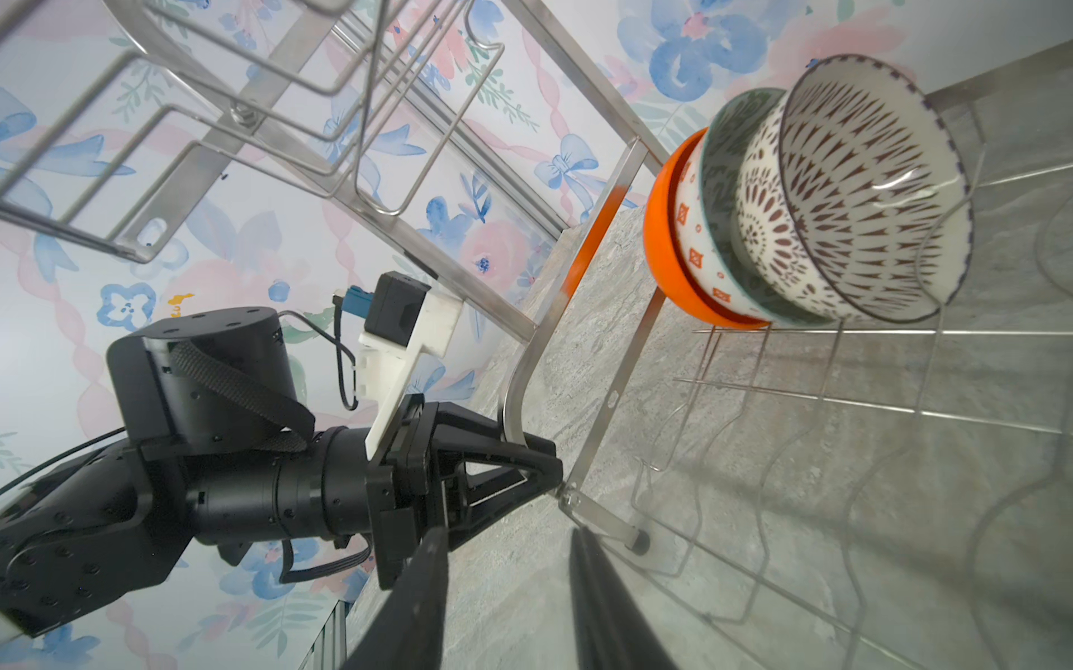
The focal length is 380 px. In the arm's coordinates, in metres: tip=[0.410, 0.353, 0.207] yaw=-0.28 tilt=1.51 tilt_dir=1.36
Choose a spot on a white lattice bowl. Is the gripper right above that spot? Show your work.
White lattice bowl: pixel (851, 180)
Spot straight below the gripper: below the image
Offset right in the image ≈ 0.164 m
Offset up in the image ≈ 0.155 m
Image right, in the arm's axes = (cos(yaw), sin(yaw)) = (cos(-0.28), sin(-0.28)) = (0.961, -0.276)
Image up, in the arm's axes = (-sin(yaw), cos(yaw)) = (0.276, 0.961)
Move = offset right × image right + offset up × image up = 0.164 × (0.961, -0.276) + 0.155 × (0.276, 0.961) = (0.200, 0.104) m
New position = tip + move = (0.410, 0.353) + (0.200, 0.104) = (0.610, 0.457) m
Distance to move = √(0.200² + 0.104²) = 0.225 m
Lined up (within 0.02 m)? 0.225 ≥ 0.02, so no
